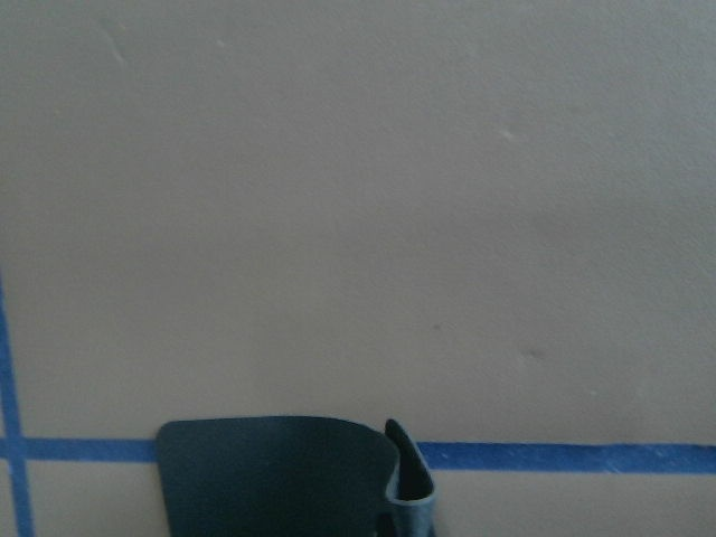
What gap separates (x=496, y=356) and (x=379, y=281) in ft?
0.164

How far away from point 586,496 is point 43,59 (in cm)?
28.2

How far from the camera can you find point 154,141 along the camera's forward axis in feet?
0.704

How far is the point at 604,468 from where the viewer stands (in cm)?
18.2

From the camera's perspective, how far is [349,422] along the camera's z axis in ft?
0.658

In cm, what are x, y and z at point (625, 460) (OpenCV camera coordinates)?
(9.3, 6.7, 18.0)

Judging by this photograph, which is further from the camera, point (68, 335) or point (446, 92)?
point (68, 335)

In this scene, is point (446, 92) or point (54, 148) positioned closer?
point (446, 92)

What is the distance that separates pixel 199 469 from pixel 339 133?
0.488 feet

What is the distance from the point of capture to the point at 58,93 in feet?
0.738

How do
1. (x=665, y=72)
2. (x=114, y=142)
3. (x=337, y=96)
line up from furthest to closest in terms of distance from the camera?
(x=114, y=142) → (x=337, y=96) → (x=665, y=72)

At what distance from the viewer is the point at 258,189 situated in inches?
8.03

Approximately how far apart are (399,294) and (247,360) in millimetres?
69

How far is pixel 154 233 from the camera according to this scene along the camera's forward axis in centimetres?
21.7

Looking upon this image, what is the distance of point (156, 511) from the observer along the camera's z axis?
22.6cm

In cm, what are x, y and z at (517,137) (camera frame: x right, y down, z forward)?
(5.5, -4.5, 17.9)

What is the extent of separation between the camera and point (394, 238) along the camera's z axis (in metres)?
0.192

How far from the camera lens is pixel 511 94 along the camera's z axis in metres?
0.178

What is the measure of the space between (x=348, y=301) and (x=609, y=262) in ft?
0.304

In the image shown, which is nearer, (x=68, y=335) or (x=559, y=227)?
(x=559, y=227)

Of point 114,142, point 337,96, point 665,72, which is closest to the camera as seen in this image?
point 665,72

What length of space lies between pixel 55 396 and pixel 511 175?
21.9cm

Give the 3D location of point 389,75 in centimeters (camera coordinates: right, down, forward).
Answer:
(1.1, -7.0, 18.9)
